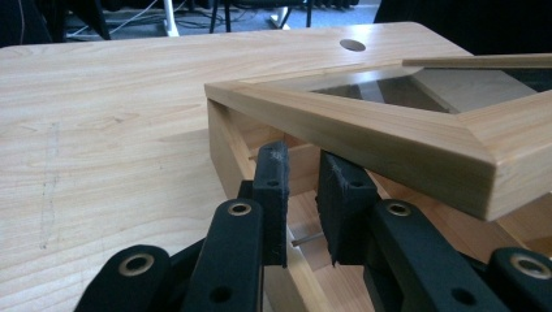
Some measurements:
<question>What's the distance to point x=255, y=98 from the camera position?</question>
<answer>around 0.162 metres</answer>
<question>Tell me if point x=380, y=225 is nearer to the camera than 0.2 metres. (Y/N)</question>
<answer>Y</answer>
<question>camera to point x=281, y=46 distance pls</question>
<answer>around 0.495 metres</answer>
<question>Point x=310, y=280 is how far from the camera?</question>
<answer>around 0.147 metres</answer>
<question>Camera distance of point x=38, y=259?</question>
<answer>around 0.208 metres</answer>
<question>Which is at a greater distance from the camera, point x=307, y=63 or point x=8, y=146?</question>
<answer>point x=307, y=63</answer>
